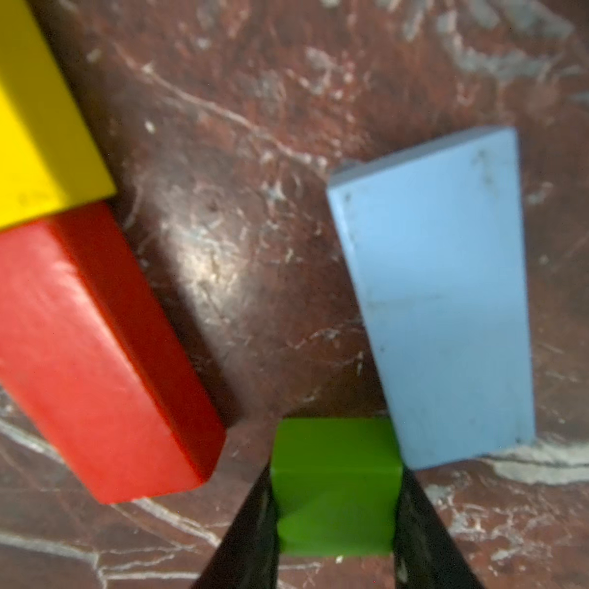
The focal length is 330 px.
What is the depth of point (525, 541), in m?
0.110
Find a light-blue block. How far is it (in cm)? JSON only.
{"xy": [425, 207], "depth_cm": 5.2}
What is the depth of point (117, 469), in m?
0.074
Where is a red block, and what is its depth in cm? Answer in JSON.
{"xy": [42, 293], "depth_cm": 5.7}
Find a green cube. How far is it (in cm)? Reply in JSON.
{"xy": [337, 469], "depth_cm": 7.6}
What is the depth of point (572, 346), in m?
0.079
